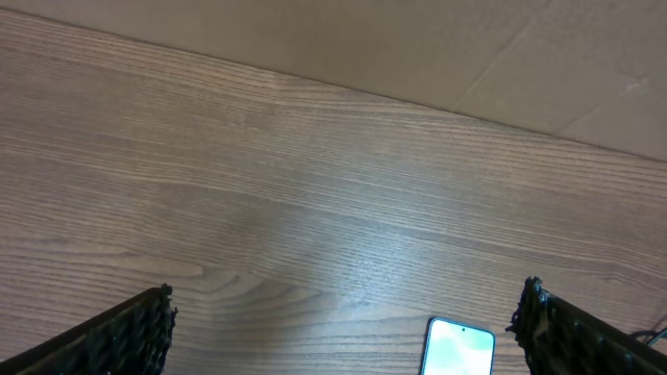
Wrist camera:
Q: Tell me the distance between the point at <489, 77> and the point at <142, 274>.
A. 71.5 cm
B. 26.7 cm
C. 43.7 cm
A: C.
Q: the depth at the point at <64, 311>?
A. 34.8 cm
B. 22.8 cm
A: A.
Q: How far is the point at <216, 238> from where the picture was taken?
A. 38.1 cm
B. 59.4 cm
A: A.
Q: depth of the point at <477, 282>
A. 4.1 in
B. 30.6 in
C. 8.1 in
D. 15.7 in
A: D.
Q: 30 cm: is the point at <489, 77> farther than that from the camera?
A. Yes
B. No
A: A.
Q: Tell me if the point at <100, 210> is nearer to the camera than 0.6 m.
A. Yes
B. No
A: A.
